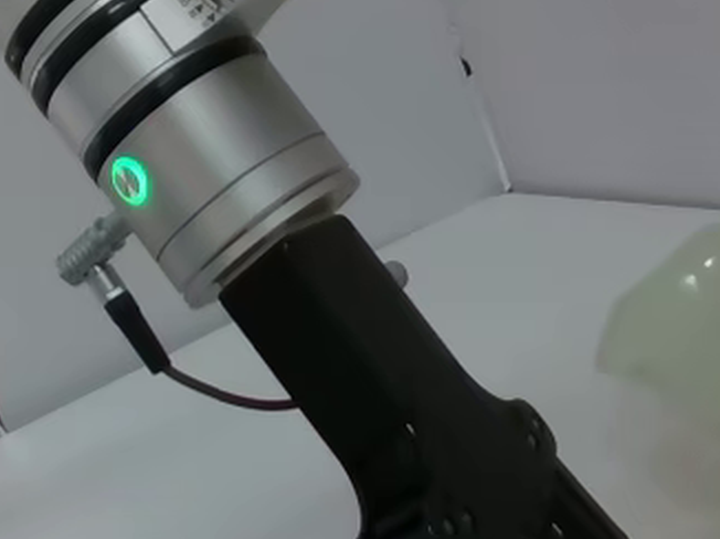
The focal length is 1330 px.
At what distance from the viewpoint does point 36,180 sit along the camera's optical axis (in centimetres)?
86.0

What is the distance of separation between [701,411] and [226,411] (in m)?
0.316

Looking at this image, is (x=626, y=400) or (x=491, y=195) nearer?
(x=626, y=400)

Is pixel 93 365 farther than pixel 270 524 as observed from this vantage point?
Yes

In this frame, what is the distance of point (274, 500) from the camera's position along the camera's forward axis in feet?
2.023

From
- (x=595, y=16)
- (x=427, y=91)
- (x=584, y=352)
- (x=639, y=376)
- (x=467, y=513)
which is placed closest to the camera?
(x=467, y=513)

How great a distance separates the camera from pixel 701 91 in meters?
0.749

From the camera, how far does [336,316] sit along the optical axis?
32.7 centimetres

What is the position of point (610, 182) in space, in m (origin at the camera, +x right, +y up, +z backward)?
(0.159, 0.055, -0.867)

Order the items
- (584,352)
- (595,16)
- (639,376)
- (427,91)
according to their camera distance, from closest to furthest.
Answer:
(639,376)
(584,352)
(595,16)
(427,91)

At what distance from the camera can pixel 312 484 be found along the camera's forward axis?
2.027ft

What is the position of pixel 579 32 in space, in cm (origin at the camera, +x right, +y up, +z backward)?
(13.1, 14.2, -82.2)

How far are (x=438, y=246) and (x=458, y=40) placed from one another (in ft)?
0.491

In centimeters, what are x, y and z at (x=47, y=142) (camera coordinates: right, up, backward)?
(-20.2, 8.2, -85.8)

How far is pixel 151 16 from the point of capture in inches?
13.25

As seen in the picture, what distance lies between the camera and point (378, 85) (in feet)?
3.081

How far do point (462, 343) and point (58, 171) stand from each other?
306mm

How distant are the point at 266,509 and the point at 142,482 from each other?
0.111 meters

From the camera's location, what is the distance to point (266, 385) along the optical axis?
2.532ft

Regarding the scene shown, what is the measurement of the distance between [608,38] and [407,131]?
0.630 ft

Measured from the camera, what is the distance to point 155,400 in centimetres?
81.7

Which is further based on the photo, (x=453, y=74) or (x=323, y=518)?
(x=453, y=74)
